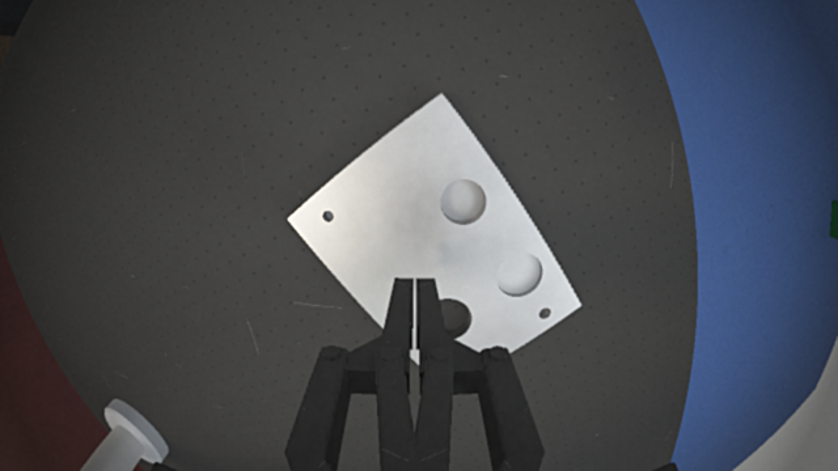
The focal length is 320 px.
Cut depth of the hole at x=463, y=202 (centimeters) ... 0.8
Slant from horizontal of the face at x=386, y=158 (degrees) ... 0
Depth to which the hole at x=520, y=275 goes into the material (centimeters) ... 0.3
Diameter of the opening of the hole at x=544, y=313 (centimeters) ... 0.7
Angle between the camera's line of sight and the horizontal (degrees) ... 73
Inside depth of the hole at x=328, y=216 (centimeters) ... 0.6
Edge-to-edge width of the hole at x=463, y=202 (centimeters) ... 2.0
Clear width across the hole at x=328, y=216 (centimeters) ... 0.5
